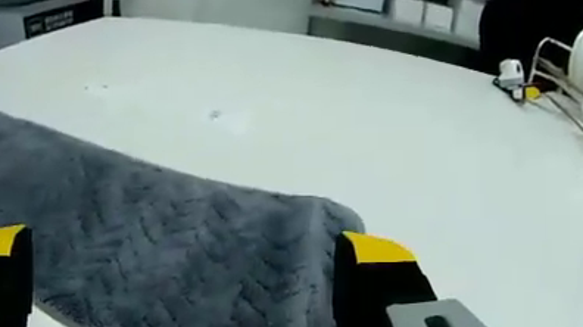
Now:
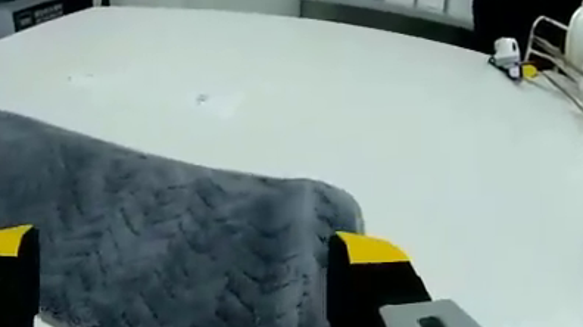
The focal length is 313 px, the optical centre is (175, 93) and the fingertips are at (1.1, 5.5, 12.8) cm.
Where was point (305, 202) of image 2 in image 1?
[313, 217]
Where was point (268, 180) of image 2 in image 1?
[279, 196]
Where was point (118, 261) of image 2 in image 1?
[137, 268]
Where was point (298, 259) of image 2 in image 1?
[306, 270]
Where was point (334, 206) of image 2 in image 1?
[340, 222]
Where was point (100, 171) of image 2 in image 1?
[119, 182]
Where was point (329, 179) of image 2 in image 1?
[335, 197]
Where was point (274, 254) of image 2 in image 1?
[285, 264]
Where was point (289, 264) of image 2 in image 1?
[298, 274]
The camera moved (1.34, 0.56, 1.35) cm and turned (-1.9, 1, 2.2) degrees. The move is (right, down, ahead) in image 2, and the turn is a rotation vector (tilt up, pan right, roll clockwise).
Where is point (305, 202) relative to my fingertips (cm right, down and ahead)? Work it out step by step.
In image 1: (313, 217)
Lens distortion: too large to triangulate
Depth by eye ~ 21.0 cm
Right of the camera ~ 9.7 cm
Down from the camera ~ 8.2 cm
Offset = (right, down, depth) - fingertips = (9.7, 8.2, 21.0) - (1.1, 5.5, 12.8) = (8.6, 2.7, 8.2) cm
Between the fingers? no
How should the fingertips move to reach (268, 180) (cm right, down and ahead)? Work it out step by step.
In image 1: (279, 196)
Lens distortion: too large to triangulate
Depth by eye ~ 25.5 cm
Right of the camera ~ 8.0 cm
Down from the camera ~ 7.5 cm
Offset = (right, down, depth) - fingertips = (8.0, 7.5, 25.5) - (1.1, 5.5, 12.8) = (6.9, 2.0, 12.7) cm
Between the fingers? no
